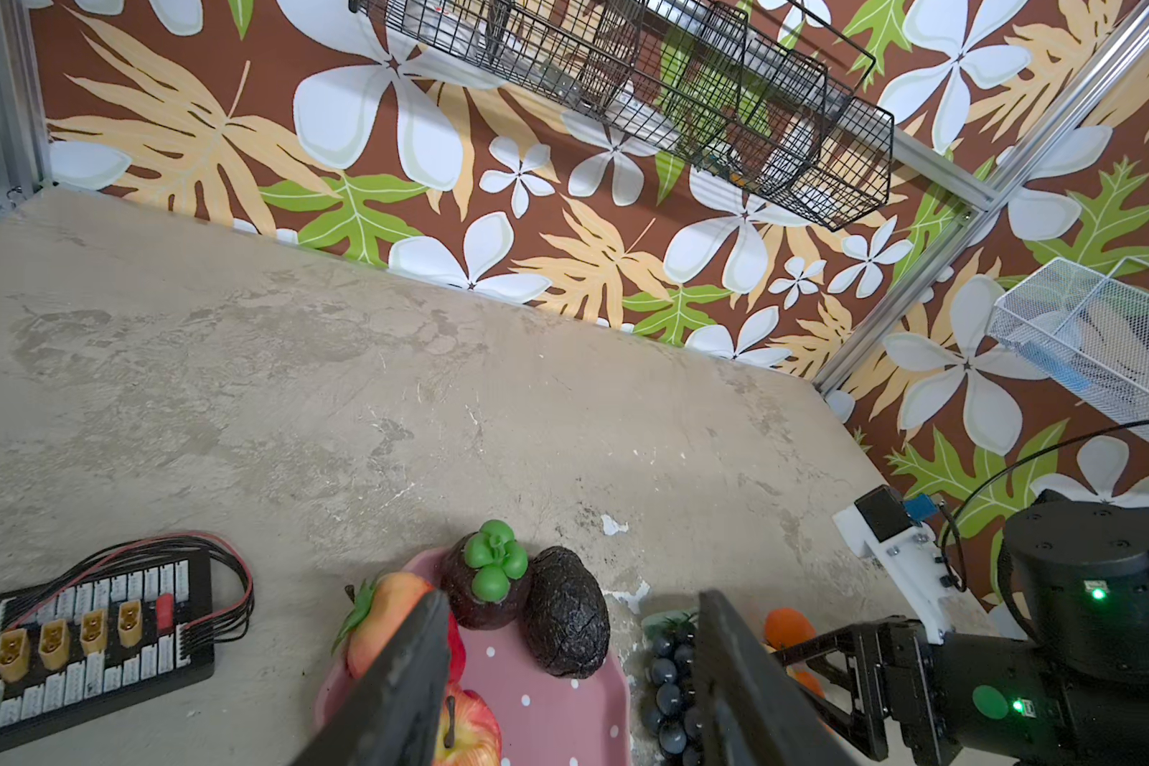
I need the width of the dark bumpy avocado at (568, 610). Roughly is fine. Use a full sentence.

Side to side, the width of the dark bumpy avocado at (568, 610) is about 0.06 m.

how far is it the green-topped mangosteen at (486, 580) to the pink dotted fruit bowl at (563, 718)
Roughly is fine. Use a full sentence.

The segment joining the green-topped mangosteen at (486, 580) and the pink dotted fruit bowl at (563, 718) has a length of 0.11 m.

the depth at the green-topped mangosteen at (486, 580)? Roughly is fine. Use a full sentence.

The z-distance from the camera to the green-topped mangosteen at (486, 580) is 0.31 m.

